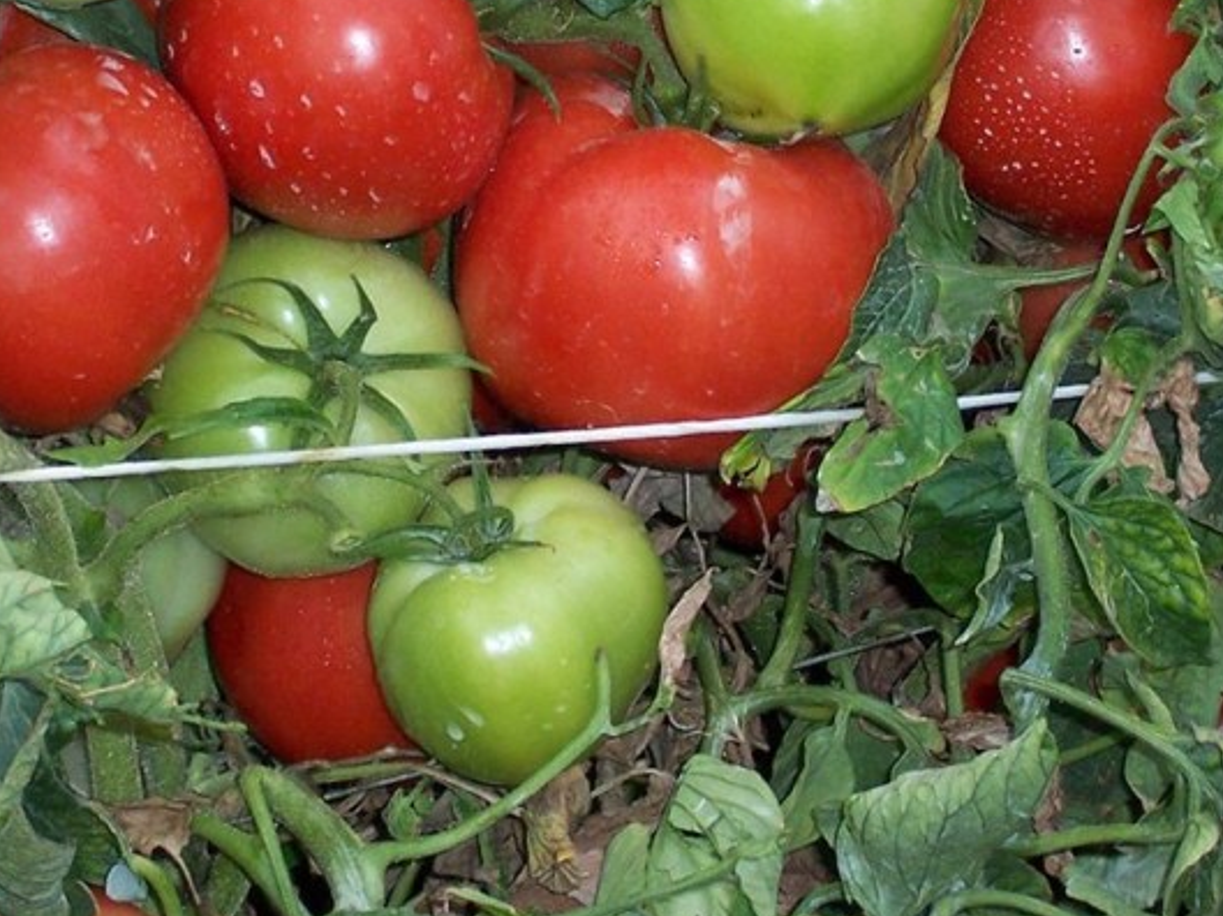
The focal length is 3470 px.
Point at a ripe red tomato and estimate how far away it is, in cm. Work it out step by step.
Location: (660, 267)
Opposite edges: (456, 276), (877, 257)
Size in pixels = √((877 - 456)² + (276 - 257)²) = 421 px
True size ≈ 9.4 cm
Depth = focal length × true size / size in pixels = 3470 × 9.4 / 421 = 77.5 cm
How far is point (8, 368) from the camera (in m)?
0.744
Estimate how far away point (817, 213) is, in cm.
77.4
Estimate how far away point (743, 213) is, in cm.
76.7
